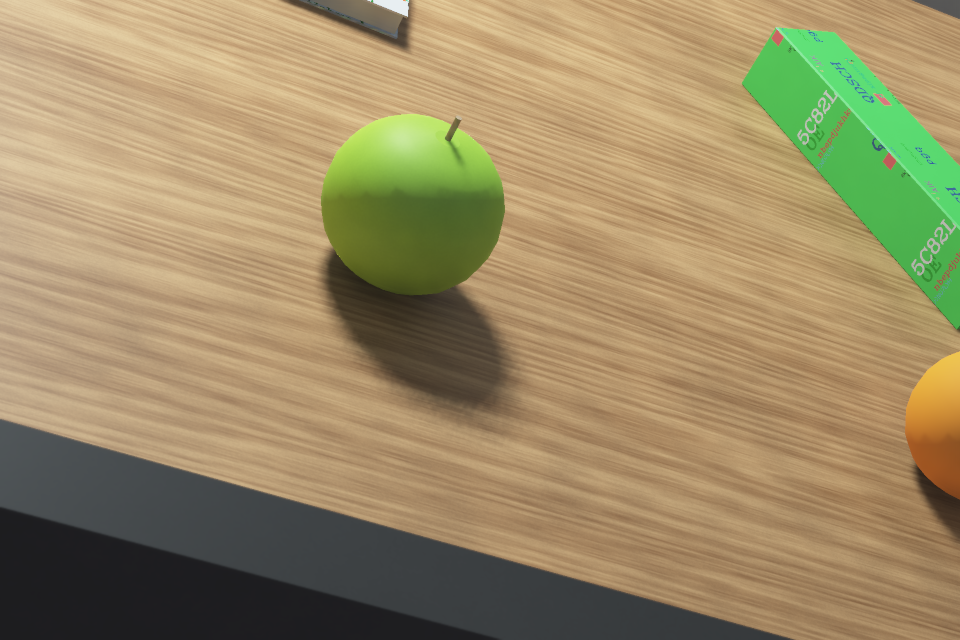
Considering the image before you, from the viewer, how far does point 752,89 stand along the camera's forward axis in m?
1.08

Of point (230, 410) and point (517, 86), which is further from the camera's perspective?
point (517, 86)

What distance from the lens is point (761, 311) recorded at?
0.92m

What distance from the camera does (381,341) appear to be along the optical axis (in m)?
0.78

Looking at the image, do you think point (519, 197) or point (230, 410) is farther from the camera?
point (519, 197)

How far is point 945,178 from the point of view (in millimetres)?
1013

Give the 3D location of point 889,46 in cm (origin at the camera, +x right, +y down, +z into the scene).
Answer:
(23.3, -15.6, 120.8)

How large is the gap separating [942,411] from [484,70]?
271 millimetres

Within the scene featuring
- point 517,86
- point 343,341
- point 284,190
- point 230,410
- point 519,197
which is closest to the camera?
point 230,410

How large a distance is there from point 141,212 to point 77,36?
0.358ft

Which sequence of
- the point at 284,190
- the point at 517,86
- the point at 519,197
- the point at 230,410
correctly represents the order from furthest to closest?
the point at 517,86
the point at 519,197
the point at 284,190
the point at 230,410

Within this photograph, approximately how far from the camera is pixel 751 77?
3.534ft

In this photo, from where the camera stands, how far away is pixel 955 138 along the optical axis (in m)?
1.15

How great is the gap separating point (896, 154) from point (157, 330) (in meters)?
0.42

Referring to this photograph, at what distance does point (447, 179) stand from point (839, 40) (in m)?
0.38

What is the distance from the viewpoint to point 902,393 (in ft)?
3.01

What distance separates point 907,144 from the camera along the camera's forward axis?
1023 mm

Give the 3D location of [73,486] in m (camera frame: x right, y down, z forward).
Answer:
(-0.066, 0.027, 0.341)

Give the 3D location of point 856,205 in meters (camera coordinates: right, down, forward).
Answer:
(0.182, -0.055, 1.026)

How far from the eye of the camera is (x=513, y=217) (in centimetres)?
88.8

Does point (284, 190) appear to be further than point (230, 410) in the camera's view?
Yes

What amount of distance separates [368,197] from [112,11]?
0.17 meters

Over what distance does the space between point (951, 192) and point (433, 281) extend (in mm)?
330
